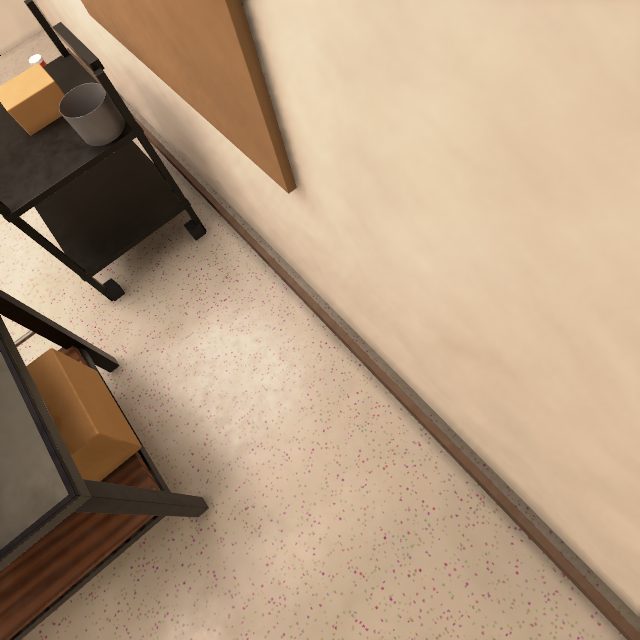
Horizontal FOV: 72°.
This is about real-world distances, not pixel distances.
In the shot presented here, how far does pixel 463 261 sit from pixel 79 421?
1.26 m

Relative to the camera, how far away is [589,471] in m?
1.01

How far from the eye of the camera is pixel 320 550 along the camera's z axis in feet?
5.49

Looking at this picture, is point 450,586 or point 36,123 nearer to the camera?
point 450,586

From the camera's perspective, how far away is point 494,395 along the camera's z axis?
3.851ft

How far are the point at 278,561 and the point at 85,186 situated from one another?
207.3cm

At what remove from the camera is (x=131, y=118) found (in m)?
1.74

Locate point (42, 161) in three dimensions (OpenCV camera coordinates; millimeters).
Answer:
(-1120, -640, 1783)

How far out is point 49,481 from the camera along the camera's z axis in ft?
3.46

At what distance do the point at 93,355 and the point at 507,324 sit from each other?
5.852ft

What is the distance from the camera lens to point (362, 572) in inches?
63.87

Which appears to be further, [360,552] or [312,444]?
[312,444]

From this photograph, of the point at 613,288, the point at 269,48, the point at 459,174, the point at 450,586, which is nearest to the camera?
the point at 613,288

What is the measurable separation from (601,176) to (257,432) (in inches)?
65.31

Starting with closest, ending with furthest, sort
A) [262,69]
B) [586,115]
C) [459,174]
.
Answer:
[586,115]
[459,174]
[262,69]

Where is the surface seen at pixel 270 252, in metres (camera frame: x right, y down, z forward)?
(-0.257, -0.350, 2.290)

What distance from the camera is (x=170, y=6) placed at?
1084 millimetres

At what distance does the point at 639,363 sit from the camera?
25.16 inches

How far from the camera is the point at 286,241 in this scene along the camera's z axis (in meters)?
1.94

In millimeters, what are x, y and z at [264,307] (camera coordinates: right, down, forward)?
(-271, -61, 2158)

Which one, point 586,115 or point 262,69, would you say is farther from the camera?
point 262,69

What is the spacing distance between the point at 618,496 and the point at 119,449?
57.60 inches

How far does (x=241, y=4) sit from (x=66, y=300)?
1997mm
